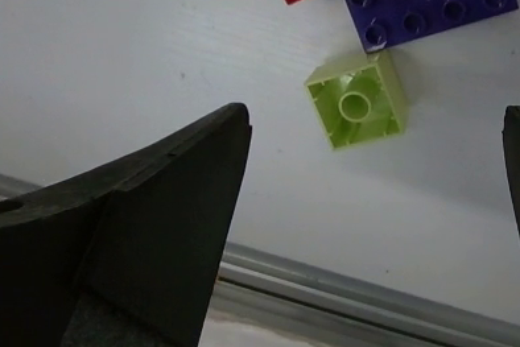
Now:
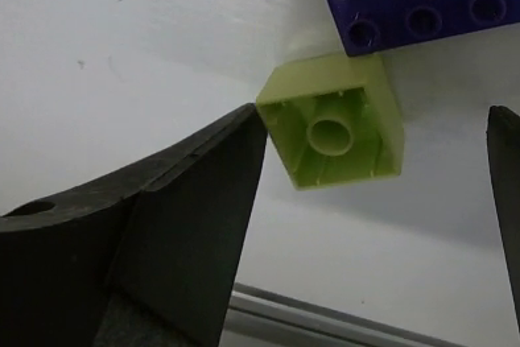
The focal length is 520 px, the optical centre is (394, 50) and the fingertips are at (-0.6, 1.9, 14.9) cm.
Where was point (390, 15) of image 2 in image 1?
[391, 20]
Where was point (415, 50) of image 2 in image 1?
[411, 47]
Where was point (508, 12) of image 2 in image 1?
[467, 13]
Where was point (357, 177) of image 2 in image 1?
[374, 137]
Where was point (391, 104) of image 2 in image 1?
[397, 86]
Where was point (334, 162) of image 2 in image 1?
[358, 127]
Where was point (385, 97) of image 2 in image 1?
[391, 79]
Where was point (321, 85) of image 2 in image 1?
[348, 70]
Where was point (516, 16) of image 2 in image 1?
[472, 16]
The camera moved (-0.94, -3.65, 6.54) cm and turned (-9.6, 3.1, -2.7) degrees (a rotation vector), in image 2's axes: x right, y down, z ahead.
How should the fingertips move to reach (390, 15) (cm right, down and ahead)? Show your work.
Same point in image 1: (391, 20)
Lens distortion: small
With the camera's turn undone = (391, 20) rotated by (9.6, -3.1, 2.7) degrees = (366, -70)
Parallax in y = -70 - 15 = -85 px
Pixels from centre = -70 - 50 = -120 px
Depth = (focal length * move down - pixels from centre * move ahead) / parallax = (520 * (-3.65) - (-120) * 6.54) / (-85) = (-1898 - (-784.8)) / (-85) = -1113.2 / (-85) = 13.1 cm
Right of the camera = (x - centre x) * depth / focal length = (390 - 394) * 13.1 / 520 = -0.1 cm
Down from the camera = (y - centre y) * depth / focal length = (15 - 50) * 13.1 / 520 = -0.9 cm
Offset = (right, down, depth) - fingertips = (-0.1, -0.9, 13.1) - (-0.6, 1.9, 14.9) = (0.5, -2.8, -1.8) cm
Is that point where the fingertips would close? no
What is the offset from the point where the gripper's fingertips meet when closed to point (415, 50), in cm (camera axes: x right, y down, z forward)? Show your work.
Same point in image 1: (411, 47)
Lens distortion: small
With the camera's turn undone = (411, 47) rotated by (9.6, -3.1, 2.7) degrees = (385, -41)
Parallax in y = -41 - 50 = -91 px
Pixels from centre = -41 - 50 = -91 px
Depth = (focal length * move down - pixels from centre * move ahead) / parallax = (520 * (-3.65) - (-91) * 6.54) / (-91) = (-1898 - (-595.14)) / (-91) = -1302.86 / (-91) = 14.3 cm
Right of the camera = (x - centre x) * depth / focal length = (415 - 394) * 14.3 / 520 = 0.6 cm
Down from the camera = (y - centre y) * depth / focal length = (50 - 50) * 14.3 / 520 = 0.0 cm
Offset = (right, down, depth) - fingertips = (0.6, 0.0, 14.3) - (-0.6, 1.9, 14.9) = (1.2, -1.9, -0.6) cm
Is that point where the fingertips would close? maybe
